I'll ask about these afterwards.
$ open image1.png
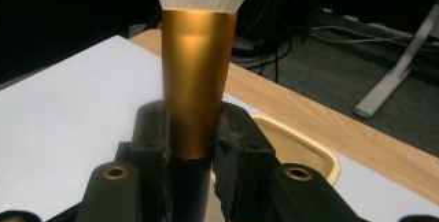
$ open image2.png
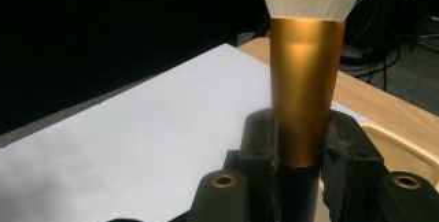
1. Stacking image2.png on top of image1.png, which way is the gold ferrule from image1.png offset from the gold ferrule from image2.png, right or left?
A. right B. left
B.
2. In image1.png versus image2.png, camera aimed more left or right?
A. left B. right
B.
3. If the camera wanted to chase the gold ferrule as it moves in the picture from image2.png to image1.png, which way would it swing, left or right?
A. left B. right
A.
